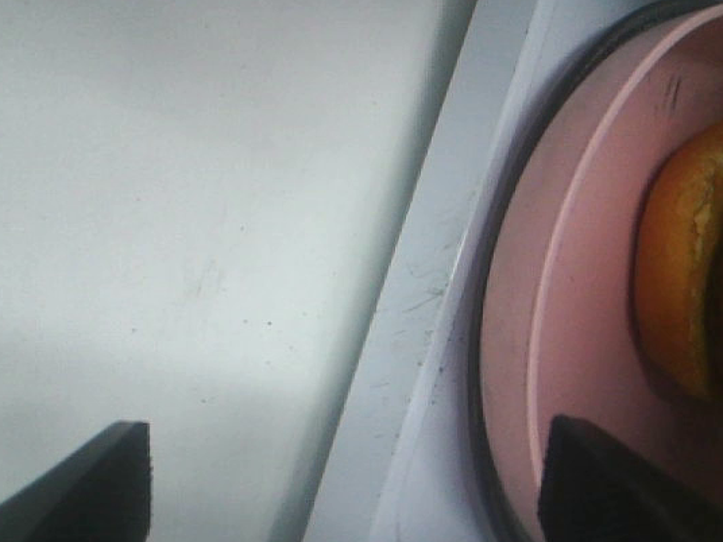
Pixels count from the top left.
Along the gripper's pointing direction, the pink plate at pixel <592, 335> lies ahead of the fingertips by 112 millimeters.
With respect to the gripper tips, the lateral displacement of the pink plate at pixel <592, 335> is 88 millimeters right.
